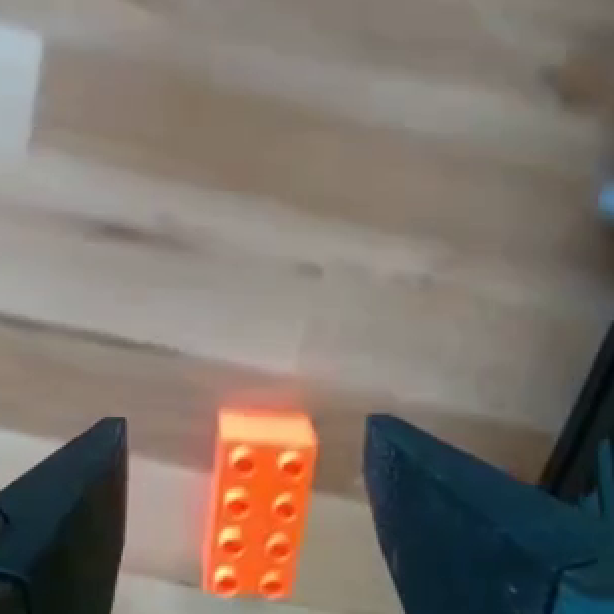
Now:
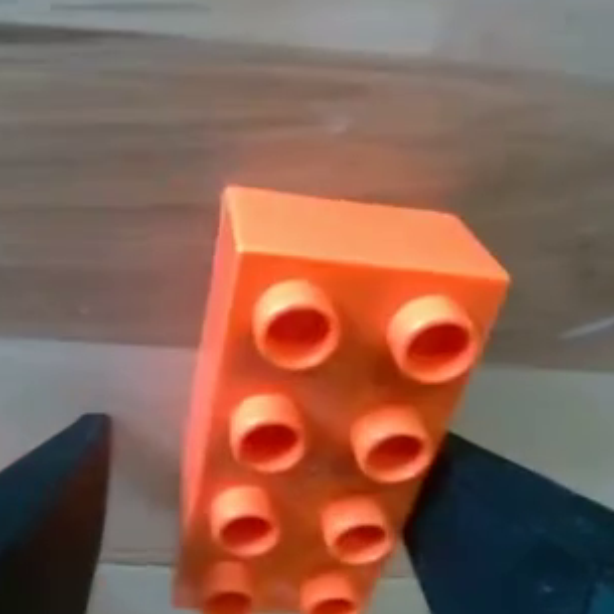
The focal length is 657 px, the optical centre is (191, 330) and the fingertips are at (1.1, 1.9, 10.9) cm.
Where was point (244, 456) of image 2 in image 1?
[229, 513]
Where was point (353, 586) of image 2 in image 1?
[279, 575]
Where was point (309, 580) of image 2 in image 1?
[260, 571]
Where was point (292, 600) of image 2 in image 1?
[254, 582]
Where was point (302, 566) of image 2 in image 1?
[257, 564]
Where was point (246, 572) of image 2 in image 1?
[233, 567]
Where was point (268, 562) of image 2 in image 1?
[242, 562]
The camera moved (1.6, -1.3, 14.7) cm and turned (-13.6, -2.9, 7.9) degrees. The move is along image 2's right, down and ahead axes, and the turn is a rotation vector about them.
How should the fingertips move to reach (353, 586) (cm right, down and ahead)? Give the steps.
In image 1: (279, 575)
Lens distortion: small
Corrected for the turn = (279, 575) rotated by (13.6, 2.9, -7.9) degrees = (328, 395)
Shift in y = 395 − 586 = -191 px
Pixels from centre = 395 − 330 = 65 px
Depth = (focal length × move down − pixels from centre × move ahead) ÷ shift = (657 × (-1.3) − 65 × 14.7) ÷ (-191) = (-854.1 − 955.5) ÷ (-191) = -1809.6 ÷ (-191) = 9.5 cm
Right of the camera = (x − centre x) × depth ÷ focal length = (353 − 191) × 9.5 ÷ 657 = 2.3 cm
Down from the camera = (y − centre y) × depth ÷ focal length = (586 − 330) × 9.5 ÷ 657 = 3.7 cm
From the fingertips = (right, down, depth) − fingertips = (2.3, 3.7, 9.5) − (1.1, 1.9, 10.9) = (1.2, 1.8, -1.4) cm
Between the fingers? maybe
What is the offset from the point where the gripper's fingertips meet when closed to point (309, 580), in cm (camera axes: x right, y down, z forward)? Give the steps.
In image 1: (260, 571)
Lens distortion: small
Corrected for the turn = (260, 571) rotated by (13.6, 2.9, -7.9) degrees = (310, 394)
Shift in y = 394 − 580 = -186 px
Pixels from centre = 394 − 330 = 64 px
Depth = (focal length × move down − pixels from centre × move ahead) ÷ shift = (657 × (-1.3) − 64 × 14.7) ÷ (-186) = (-854.1 − 940.8) ÷ (-186) = -1794.9 ÷ (-186) = 9.7 cm
Right of the camera = (x − centre x) × depth ÷ focal length = (309 − 191) × 9.7 ÷ 657 = 1.7 cm
Down from the camera = (y − centre y) × depth ÷ focal length = (580 − 330) × 9.7 ÷ 657 = 3.7 cm
From the fingertips = (right, down, depth) − fingertips = (1.7, 3.7, 9.7) − (1.1, 1.9, 10.9) = (0.6, 1.8, -1.2) cm
Between the fingers? maybe
